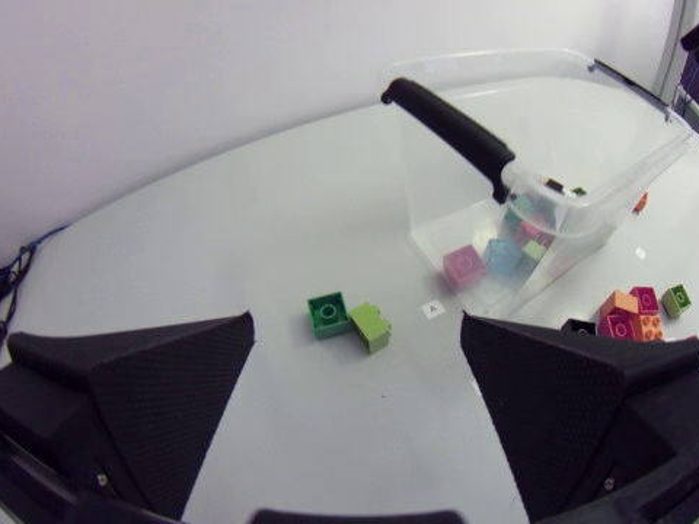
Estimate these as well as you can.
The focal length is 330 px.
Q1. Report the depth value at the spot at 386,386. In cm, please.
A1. 26 centimeters

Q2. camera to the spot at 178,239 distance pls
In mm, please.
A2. 379 millimeters

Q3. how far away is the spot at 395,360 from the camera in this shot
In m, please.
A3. 0.27 meters

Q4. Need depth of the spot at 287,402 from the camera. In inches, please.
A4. 10 inches

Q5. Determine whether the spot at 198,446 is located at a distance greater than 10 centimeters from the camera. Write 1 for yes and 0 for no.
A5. 0

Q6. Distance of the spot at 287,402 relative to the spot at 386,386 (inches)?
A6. 3 inches

